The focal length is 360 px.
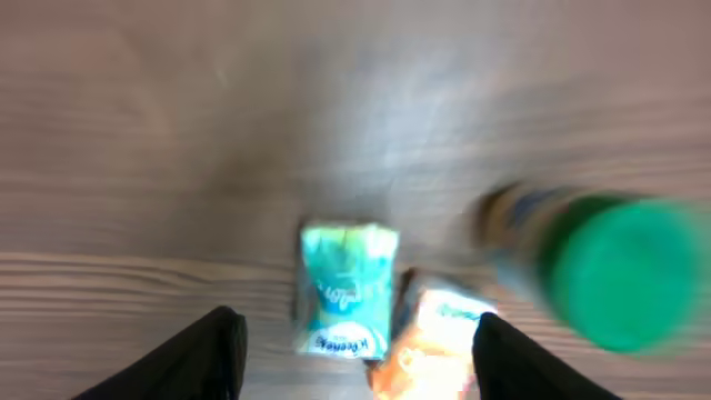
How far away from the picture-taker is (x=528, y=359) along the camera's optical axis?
0.068 meters

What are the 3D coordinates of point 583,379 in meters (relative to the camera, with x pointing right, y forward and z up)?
(0.039, 0.061, -0.031)

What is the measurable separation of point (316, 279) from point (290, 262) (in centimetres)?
3.6

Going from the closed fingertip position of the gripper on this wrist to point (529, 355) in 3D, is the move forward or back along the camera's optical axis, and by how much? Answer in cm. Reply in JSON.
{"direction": "back", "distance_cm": 2.6}

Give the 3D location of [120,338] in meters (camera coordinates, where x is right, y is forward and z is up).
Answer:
(-0.144, 0.217, -0.083)

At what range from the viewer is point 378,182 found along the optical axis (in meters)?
0.216

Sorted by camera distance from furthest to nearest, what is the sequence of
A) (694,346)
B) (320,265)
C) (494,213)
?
(694,346) → (494,213) → (320,265)

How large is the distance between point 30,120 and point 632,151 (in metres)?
0.355

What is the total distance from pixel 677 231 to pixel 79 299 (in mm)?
303

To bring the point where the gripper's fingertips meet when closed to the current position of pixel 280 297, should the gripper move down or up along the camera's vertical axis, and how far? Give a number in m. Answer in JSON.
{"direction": "down", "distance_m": 0.025}

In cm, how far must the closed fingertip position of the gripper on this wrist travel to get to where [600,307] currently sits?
11.0

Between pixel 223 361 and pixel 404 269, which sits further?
pixel 404 269

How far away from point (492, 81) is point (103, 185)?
0.766ft

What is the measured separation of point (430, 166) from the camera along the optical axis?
21.7 centimetres

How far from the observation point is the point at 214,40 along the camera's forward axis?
199 mm

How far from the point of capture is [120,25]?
0.638 ft

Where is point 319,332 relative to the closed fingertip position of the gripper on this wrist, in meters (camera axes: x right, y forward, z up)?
(-0.019, 0.096, -0.036)

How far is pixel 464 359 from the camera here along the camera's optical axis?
0.201 m

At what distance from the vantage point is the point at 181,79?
0.200m

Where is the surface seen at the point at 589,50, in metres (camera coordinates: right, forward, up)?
(0.139, 0.214, 0.091)

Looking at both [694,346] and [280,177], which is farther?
[694,346]

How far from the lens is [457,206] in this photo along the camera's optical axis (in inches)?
8.70

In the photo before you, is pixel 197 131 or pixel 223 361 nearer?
pixel 223 361

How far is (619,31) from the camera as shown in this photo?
0.214m

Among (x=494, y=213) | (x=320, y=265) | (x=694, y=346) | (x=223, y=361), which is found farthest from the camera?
(x=694, y=346)

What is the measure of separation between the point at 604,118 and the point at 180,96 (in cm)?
25.3

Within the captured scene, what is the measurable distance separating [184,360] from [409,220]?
0.166 m
